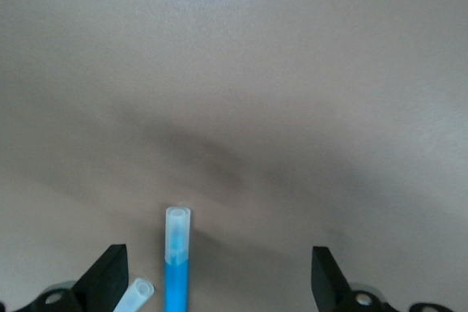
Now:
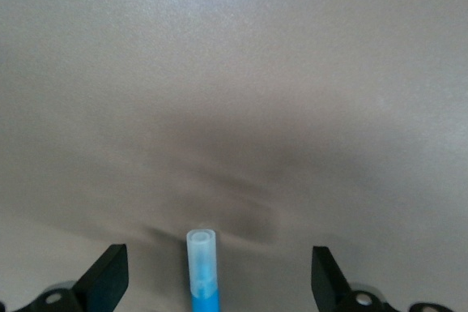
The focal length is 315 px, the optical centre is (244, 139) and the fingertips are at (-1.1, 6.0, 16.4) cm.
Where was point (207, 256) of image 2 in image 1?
[181, 229]
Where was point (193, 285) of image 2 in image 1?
[167, 253]
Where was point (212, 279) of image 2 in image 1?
[184, 250]
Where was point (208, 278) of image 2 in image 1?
[181, 248]
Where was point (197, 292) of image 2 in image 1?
[170, 260]
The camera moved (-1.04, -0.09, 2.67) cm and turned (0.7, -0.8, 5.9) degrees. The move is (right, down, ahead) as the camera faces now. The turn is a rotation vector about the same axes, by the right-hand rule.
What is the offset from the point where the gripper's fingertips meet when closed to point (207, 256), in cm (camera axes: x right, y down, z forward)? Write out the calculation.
Same point in image 1: (181, 229)
Lens distortion: small
Without the rotation = (181, 229) rotated by (-0.7, 0.8, -5.9) degrees = (195, 239)
Disparity in y = 239 - 256 = -17 px
Pixels from centre = 239 - 139 = 100 px
Depth = (focal length * move down - pixels from centre * move ahead) / disparity = (315 * (-0.09) - 100 * 2.67) / (-17) = (-28.35 - 267) / (-17) = -295.35 / (-17) = 17.4 cm
Right of the camera = (x - centre x) * depth / focal length = (207 - 244) * 17.4 / 315 = -2.0 cm
Down from the camera = (y - centre y) * depth / focal length = (256 - 139) * 17.4 / 315 = 6.5 cm
From the fingertips = (right, down, depth) - fingertips = (-2.0, 6.5, 17.4) - (-1.1, 6.0, 16.4) = (-0.9, 0.5, 1.0) cm
Is that point where the fingertips would close? maybe
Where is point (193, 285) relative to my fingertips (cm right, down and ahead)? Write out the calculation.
Same point in image 1: (167, 253)
Lens distortion: small
Without the rotation = (167, 253) rotated by (-0.7, 0.8, -5.9) degrees = (184, 264)
Disparity in y = 264 - 285 = -21 px
Pixels from centre = 264 - 139 = 125 px
Depth = (focal length * move down - pixels from centre * move ahead) / disparity = (315 * (-0.09) - 125 * 2.67) / (-21) = (-28.35 - 333.75) / (-21) = -362.1 / (-21) = 17.2 cm
Right of the camera = (x - centre x) * depth / focal length = (193 - 244) * 17.2 / 315 = -2.8 cm
Down from the camera = (y - centre y) * depth / focal length = (285 - 139) * 17.2 / 315 = 8.0 cm
From the fingertips = (right, down, depth) - fingertips = (-2.8, 8.0, 17.2) - (-1.1, 6.0, 16.4) = (-1.7, 2.0, 0.8) cm
Is that point where the fingertips would close? no
